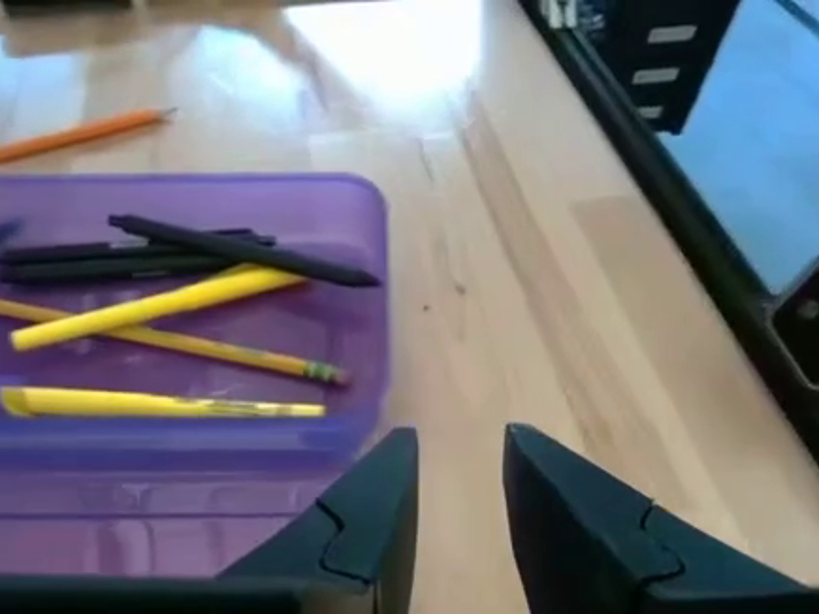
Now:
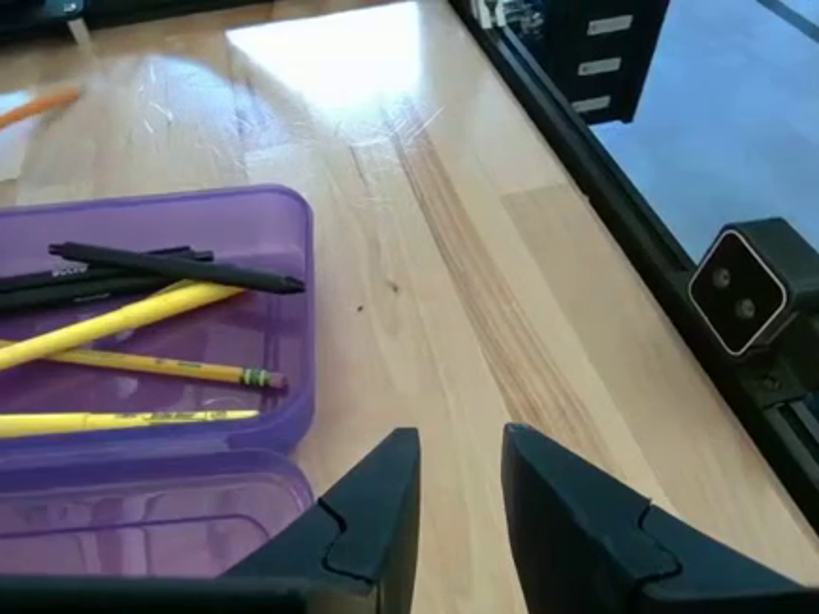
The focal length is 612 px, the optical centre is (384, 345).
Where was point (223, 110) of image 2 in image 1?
[284, 89]
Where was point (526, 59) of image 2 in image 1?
[595, 62]
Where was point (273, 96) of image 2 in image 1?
[336, 79]
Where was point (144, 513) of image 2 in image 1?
[209, 504]
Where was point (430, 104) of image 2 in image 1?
[494, 101]
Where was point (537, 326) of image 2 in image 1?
[607, 342]
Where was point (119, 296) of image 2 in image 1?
[178, 275]
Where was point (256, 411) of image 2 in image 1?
[322, 407]
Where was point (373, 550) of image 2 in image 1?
on the gripper
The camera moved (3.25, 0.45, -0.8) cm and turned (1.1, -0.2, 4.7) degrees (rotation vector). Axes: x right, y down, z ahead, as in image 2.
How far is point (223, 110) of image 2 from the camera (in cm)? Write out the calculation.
Same point in image 1: (284, 89)
Lens distortion: small
Without the rotation = (284, 89) rotated by (-1.1, 0.2, -4.7) degrees = (267, 112)
Disparity in x = 267 − 223 = 44 px
Pixels from centre = 267 − 384 = -117 px
Depth = (focal length × move right − pixels from centre × move ahead) / disparity = (612 × 3.25 − (-117) × (-0.8)) / 44 = (1989 − 93.6) / 44 = 1895.4 / 44 = 43.1 cm
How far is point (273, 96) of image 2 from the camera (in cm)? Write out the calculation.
Same point in image 1: (336, 79)
Lens distortion: small
Without the rotation = (336, 79) rotated by (-1.1, 0.2, -4.7) degrees = (318, 98)
Disparity in x = 318 − 273 = 45 px
Pixels from centre = 318 − 384 = -66 px
Depth = (focal length × move right − pixels from centre × move ahead) / disparity = (612 × 3.25 − (-66) × (-0.8)) / 45 = (1989 − 52.8) / 45 = 1936.2 / 45 = 43.0 cm
